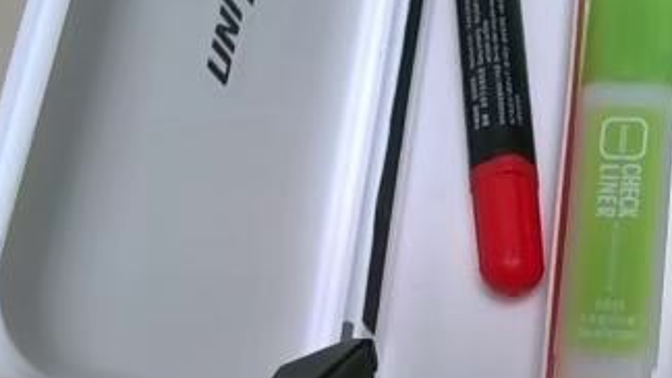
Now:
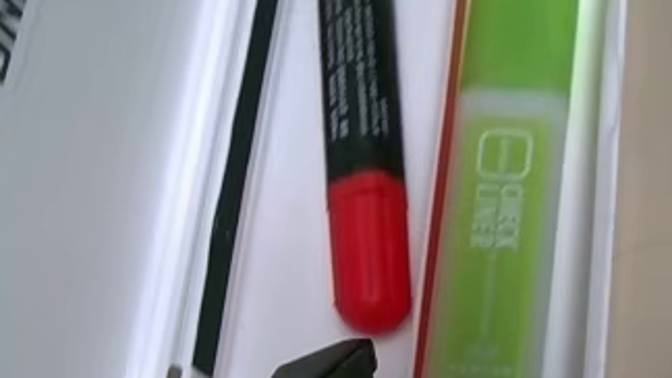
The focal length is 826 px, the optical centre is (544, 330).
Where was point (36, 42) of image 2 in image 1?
[247, 52]
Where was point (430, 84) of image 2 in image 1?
[554, 81]
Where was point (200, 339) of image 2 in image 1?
[368, 298]
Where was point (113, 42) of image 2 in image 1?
[299, 52]
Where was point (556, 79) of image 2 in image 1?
[667, 74]
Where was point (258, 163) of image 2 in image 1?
[408, 153]
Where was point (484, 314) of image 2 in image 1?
[609, 274]
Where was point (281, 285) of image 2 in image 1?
[431, 255]
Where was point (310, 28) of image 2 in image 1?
[449, 37]
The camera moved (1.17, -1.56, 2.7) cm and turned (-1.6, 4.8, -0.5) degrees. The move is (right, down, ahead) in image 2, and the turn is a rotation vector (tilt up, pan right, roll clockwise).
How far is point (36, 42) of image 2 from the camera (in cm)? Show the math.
In image 1: (247, 52)
Lens distortion: small
Without the rotation = (247, 52) rotated by (1.6, -4.8, 0.5) degrees = (165, 13)
Disparity in x = 165 - 36 = 129 px
Pixels from centre = 165 - 544 = -379 px
Depth = (focal length * move right - pixels from centre * move ahead) / disparity = (826 * 1.17 - (-379) * 2.7) / 129 = (966.42 - (-1023.3)) / 129 = 1989.72 / 129 = 15.4 cm
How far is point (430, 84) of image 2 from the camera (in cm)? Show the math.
In image 1: (554, 81)
Lens distortion: small
Without the rotation = (554, 81) rotated by (1.6, -4.8, 0.5) degrees = (487, 55)
Disparity in x = 487 - 430 = 57 px
Pixels from centre = 487 - 544 = -57 px
Depth = (focal length * move right - pixels from centre * move ahead) / disparity = (826 * 1.17 - (-57) * 2.7) / 57 = (966.42 - (-153.9)) / 57 = 1120.32 / 57 = 19.7 cm
